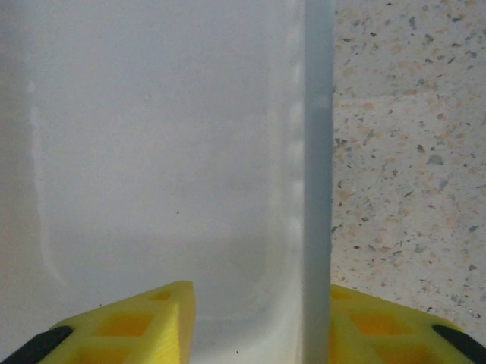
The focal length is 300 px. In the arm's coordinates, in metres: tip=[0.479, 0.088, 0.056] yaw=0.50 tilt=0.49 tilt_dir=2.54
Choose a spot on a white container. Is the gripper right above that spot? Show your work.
White container: pixel (153, 124)
Spot straight below the gripper: (268, 261)
Gap right in the image ≈ -0.054 m
Gap up in the image ≈ 0.062 m
Image right, in the arm's axes = (cos(yaw), sin(yaw)) = (cos(0.50), sin(0.50)) = (0.878, 0.479)
Image up, in the arm's axes = (-sin(yaw), cos(yaw)) = (-0.479, 0.878)
Move = gap right × image right + gap up × image up = -0.054 × (0.878, 0.479) + 0.062 × (-0.479, 0.878) = (-0.077, 0.029) m
Target = tip + move = (0.479, 0.088) + (-0.077, 0.029) = (0.402, 0.117) m
Distance to move = √((-0.077)² + 0.029²) = 0.082 m
Lined up (within 0.02 m)? 0.082 ≥ 0.02, so no
